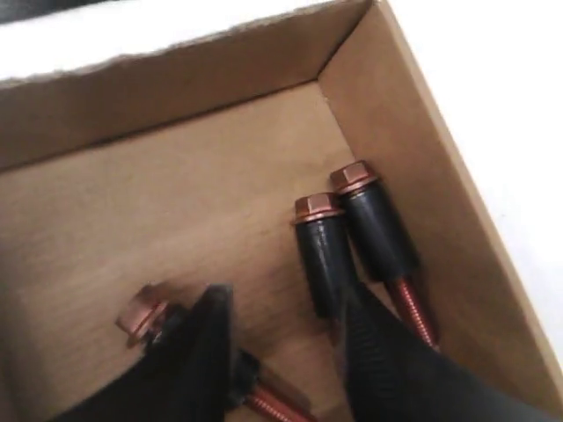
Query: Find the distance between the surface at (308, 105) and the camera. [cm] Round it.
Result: 18 centimetres
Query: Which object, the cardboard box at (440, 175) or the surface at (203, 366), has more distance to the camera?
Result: the cardboard box at (440, 175)
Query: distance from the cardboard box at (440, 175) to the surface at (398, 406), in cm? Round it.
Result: 9 centimetres
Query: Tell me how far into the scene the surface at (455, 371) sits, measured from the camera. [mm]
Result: 74 millimetres
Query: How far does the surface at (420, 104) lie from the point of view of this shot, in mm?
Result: 137 millimetres
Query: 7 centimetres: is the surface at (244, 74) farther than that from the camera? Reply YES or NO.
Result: YES
